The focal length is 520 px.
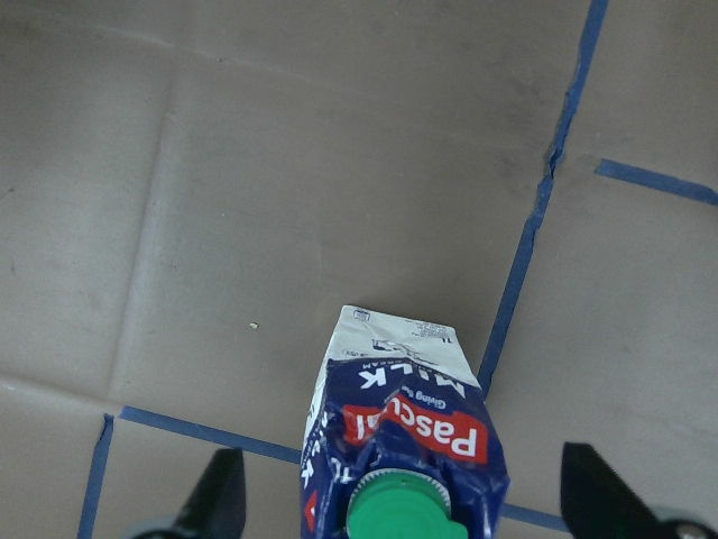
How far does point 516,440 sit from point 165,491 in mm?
240

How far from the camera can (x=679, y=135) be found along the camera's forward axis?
317mm

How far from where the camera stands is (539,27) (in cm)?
31.1

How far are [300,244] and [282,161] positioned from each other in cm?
5.3

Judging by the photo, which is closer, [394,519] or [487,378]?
[394,519]

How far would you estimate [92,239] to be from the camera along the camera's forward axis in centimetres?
33.5

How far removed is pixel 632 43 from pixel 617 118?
0.04 m

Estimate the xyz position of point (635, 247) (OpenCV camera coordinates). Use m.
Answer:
(0.172, -0.014, 0.327)

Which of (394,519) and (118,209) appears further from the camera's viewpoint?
(118,209)

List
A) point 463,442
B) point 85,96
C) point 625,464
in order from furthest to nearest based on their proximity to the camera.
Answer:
point 625,464 > point 85,96 > point 463,442

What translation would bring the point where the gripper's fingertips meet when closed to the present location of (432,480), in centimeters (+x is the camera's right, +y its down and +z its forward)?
(1.0, 0.7, 0.1)

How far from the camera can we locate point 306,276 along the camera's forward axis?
33.4 cm

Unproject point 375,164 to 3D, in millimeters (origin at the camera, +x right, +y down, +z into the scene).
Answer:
(9, -65, 324)

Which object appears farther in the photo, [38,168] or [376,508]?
[38,168]

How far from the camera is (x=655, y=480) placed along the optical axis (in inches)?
13.68

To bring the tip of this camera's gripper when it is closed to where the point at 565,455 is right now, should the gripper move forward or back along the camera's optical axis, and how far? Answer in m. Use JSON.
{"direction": "back", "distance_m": 0.019}

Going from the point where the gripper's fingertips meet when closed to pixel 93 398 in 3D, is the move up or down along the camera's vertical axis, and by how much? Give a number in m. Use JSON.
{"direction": "down", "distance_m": 0.028}

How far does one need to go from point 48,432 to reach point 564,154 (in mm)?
385

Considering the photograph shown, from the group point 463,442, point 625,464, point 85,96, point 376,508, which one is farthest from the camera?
point 625,464

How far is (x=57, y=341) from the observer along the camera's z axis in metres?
0.34

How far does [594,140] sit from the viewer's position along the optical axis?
0.32 meters

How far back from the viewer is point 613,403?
34.1cm

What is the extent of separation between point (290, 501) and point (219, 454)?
240 millimetres

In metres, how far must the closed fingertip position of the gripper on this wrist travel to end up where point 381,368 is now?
0.06

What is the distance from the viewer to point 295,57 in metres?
0.32

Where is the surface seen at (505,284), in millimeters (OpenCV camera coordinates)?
(92, 10, 332)

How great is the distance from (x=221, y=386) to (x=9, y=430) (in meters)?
0.15
